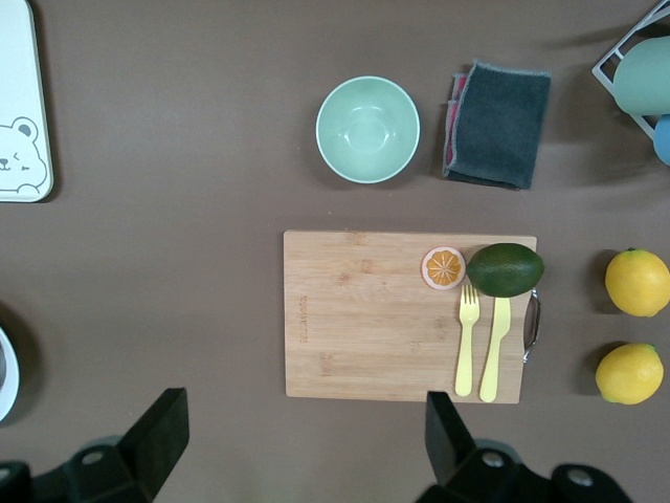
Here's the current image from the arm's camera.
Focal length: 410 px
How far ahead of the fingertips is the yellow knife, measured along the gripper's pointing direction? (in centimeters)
Roughly 37.2 centimetres ahead of the tips.
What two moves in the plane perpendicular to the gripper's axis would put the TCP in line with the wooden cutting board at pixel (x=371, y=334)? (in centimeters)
Shift 6.1 centimetres to the right and 9.9 centimetres down.
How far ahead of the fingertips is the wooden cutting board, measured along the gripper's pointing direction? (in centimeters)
Still 38.9 centimetres.
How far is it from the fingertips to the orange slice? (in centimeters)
That's about 40.2 centimetres.
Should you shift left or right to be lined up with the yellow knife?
It's right for the yellow knife.
